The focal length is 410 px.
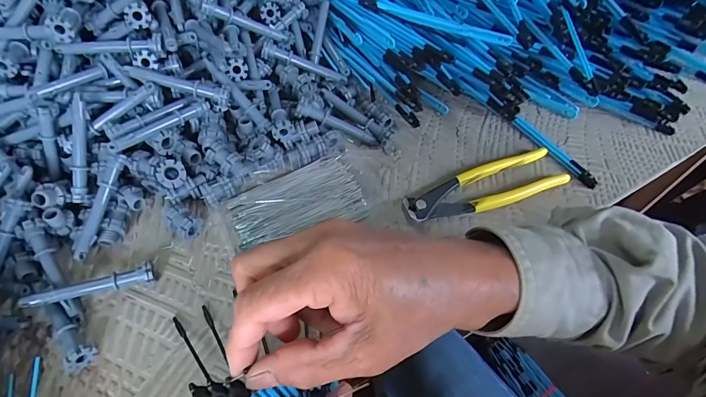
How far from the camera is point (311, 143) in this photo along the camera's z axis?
1.341 feet

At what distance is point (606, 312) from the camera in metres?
0.22

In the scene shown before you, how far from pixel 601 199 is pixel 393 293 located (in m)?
0.32

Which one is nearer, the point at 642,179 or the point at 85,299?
the point at 85,299

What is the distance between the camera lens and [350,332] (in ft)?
0.58

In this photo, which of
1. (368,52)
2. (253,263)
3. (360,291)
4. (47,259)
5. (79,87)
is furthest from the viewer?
(368,52)

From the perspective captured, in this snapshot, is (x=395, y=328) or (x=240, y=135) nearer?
(x=395, y=328)

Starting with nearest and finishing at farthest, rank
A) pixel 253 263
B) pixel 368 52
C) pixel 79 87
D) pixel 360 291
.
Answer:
pixel 360 291, pixel 253 263, pixel 79 87, pixel 368 52

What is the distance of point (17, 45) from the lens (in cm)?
37.1

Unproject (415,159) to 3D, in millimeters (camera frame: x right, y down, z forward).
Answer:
(66, -42, 427)

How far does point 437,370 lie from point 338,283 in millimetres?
381

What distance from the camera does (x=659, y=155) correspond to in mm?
422

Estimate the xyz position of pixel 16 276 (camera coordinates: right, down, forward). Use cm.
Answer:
(-28.1, 6.6, 33.9)

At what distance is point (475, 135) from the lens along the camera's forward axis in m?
0.44

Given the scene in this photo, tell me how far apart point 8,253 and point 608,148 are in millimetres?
577

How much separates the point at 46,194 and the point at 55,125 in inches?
2.55

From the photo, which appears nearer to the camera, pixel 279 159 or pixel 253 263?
pixel 253 263

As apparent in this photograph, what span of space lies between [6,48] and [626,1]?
628mm

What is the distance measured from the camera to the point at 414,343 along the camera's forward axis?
182 millimetres

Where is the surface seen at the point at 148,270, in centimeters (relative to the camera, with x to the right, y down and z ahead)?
(-17.1, 6.0, 33.8)

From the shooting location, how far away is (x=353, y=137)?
43.4cm

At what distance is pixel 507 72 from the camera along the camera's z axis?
0.40 metres

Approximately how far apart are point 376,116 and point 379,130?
0.066 ft
